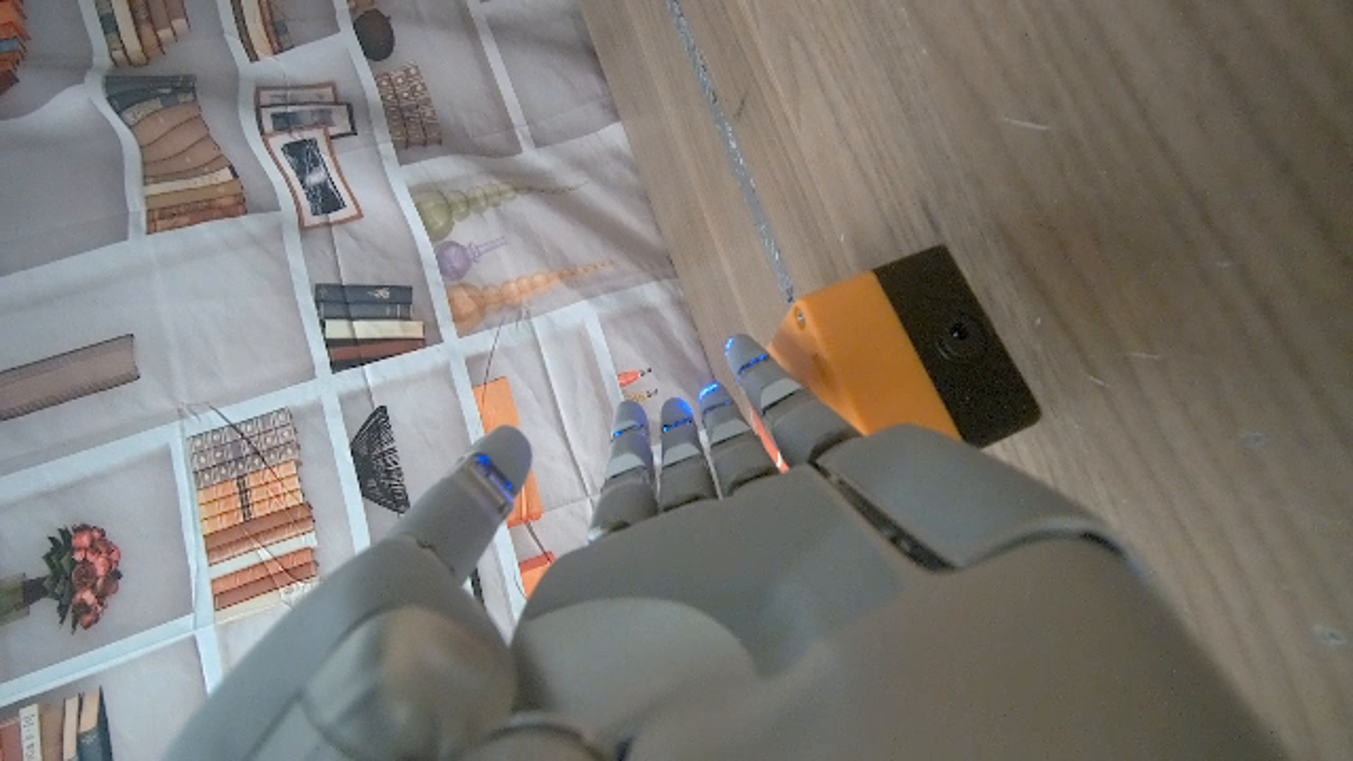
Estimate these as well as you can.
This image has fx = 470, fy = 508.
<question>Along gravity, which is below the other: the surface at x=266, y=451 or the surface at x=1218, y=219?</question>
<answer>the surface at x=1218, y=219</answer>
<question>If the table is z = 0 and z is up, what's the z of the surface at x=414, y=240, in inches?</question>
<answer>11.3 inches</answer>
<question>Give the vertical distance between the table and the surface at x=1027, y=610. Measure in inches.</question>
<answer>4.2 inches</answer>
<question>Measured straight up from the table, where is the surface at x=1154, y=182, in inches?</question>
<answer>0.0 inches</answer>
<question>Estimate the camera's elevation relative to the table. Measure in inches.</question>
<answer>5.7 inches</answer>
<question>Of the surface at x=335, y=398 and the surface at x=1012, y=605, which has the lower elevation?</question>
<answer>the surface at x=1012, y=605</answer>
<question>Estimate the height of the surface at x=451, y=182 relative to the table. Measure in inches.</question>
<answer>8.8 inches</answer>
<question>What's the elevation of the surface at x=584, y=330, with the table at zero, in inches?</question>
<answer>5.1 inches</answer>
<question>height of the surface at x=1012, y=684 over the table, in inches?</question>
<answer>4.5 inches</answer>
